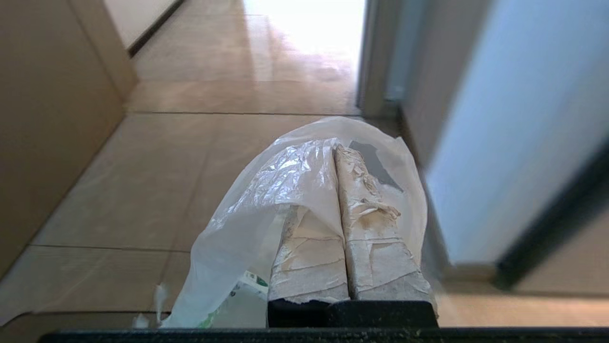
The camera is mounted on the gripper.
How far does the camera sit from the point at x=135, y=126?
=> 118.9 cm
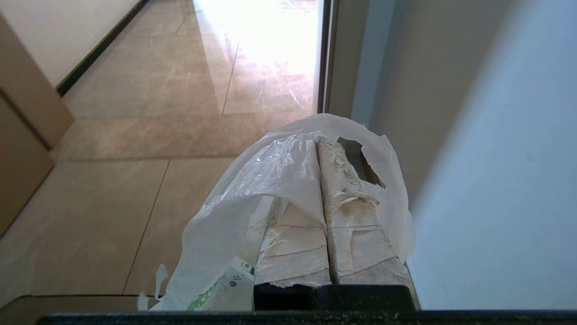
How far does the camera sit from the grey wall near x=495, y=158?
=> 39.5 cm
